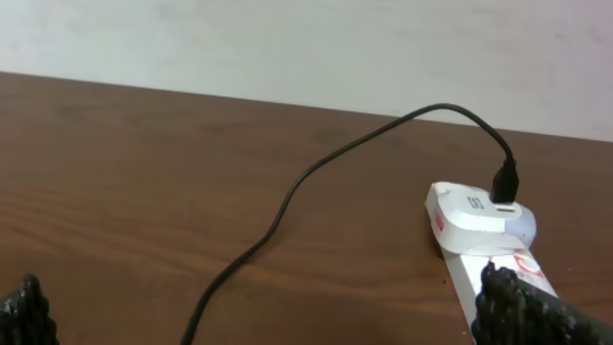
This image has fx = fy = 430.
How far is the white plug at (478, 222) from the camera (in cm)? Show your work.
True size ≈ 4.9 cm
Edges: (473, 254), (485, 191)
Size in the image = √((485 - 473)² + (254 - 191)²) = 64 px
Depth = focal length · true size / size in the image = 430 · 4.9 / 64 = 32.9 cm
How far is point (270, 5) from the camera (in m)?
0.558
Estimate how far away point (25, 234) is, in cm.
35.4
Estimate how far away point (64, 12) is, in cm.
60.1
